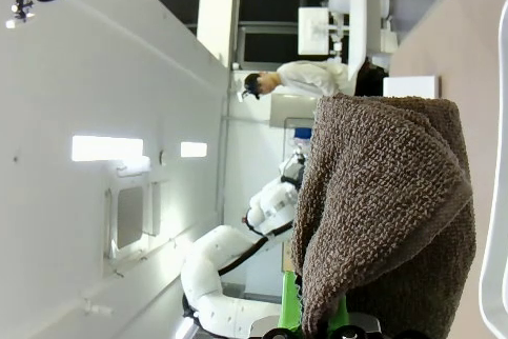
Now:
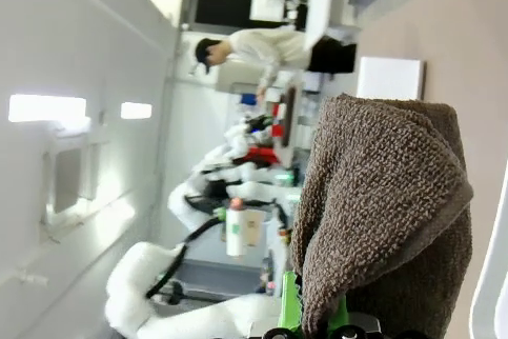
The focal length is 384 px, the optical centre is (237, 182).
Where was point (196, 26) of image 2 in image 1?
[246, 65]
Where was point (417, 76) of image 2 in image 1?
[433, 91]
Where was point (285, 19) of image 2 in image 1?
[331, 51]
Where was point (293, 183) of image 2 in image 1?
hidden
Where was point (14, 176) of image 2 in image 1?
[77, 213]
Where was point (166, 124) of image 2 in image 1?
[224, 161]
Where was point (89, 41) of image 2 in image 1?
[144, 84]
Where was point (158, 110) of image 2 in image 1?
[215, 148]
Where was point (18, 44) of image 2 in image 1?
[76, 89]
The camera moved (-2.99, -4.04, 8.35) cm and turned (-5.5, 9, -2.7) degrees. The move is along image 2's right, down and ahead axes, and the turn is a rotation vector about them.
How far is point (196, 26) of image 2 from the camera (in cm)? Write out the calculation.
Match in image 1: (246, 65)
Lens distortion: too large to triangulate
Depth by eye ≈ 533.4 cm
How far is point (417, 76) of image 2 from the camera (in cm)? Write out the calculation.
Match in image 1: (433, 91)
Lens distortion: too large to triangulate
Depth by eye ≈ 56.2 cm
